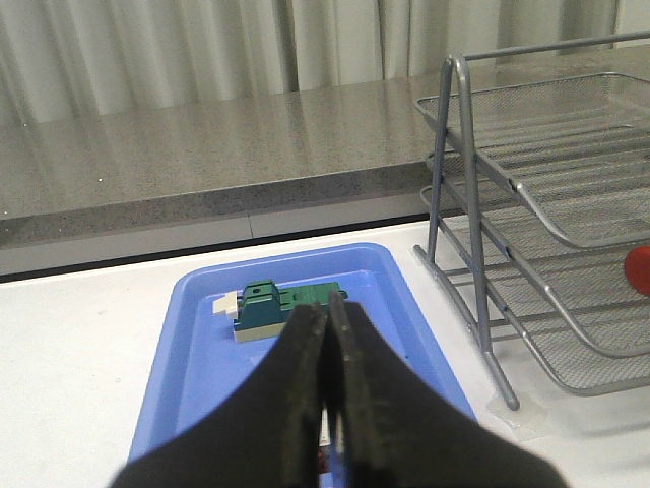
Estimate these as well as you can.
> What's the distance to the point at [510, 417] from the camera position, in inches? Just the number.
16.2
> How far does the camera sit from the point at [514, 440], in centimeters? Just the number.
39.0
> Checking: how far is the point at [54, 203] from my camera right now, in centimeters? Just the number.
70.5
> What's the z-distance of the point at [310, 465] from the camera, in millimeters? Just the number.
80
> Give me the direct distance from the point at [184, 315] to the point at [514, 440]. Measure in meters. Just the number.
0.352
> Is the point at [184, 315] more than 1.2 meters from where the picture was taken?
no
